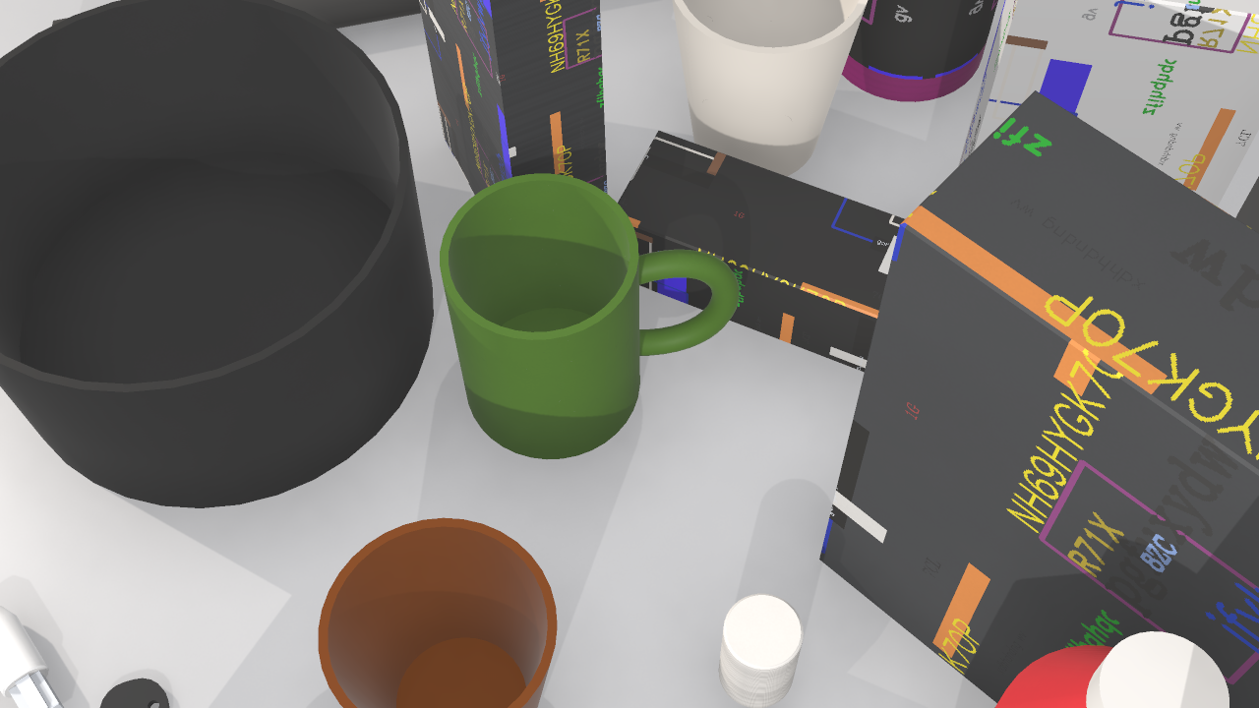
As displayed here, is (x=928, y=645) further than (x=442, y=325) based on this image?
No

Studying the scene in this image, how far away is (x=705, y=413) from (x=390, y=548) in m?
0.15

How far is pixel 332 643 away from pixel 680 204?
0.22 metres

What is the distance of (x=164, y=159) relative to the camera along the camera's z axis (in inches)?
25.92

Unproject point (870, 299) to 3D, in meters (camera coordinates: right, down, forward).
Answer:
(0.088, -0.020, 0.581)

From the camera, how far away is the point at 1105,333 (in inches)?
14.67

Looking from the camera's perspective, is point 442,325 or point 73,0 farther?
point 73,0

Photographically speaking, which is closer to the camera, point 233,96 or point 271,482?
point 271,482

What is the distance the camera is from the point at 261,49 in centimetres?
60.8

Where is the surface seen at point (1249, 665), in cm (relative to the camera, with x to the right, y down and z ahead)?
(16.1, 8.1, 41.2)

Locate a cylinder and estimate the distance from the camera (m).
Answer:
(759, 650), 0.514 m

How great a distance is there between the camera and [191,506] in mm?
587

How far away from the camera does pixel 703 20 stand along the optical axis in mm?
638

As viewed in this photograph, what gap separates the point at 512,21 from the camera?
1.642 feet

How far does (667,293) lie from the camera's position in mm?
629

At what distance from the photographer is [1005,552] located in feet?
1.53

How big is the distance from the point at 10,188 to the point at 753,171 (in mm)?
284

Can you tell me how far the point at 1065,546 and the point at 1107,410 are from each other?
0.07 meters
